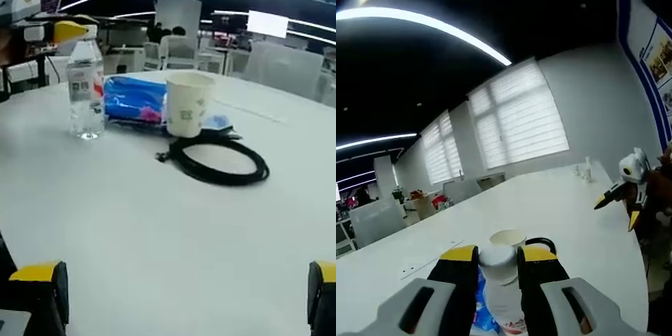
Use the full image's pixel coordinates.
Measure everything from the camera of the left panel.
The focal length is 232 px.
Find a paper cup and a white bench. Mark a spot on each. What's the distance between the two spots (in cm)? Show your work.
Paper cup: at (190, 103), depth ~ 30.5 cm
White bench: at (249, 247), depth ~ 19.2 cm
Gap in the image plane ~ 16.5 cm
Depth gap = 30.5 - 19.2 = 11.3 cm
Straight-line distance = sqrt(gap in the image plane**2 + depth gap**2) = sqrt(16.5**2 + 11.3**2) = 20.0 cm
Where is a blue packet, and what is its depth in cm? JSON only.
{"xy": [134, 101], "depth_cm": 38.1}
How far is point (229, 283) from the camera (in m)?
0.158
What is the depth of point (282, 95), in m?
0.955
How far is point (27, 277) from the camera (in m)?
0.074
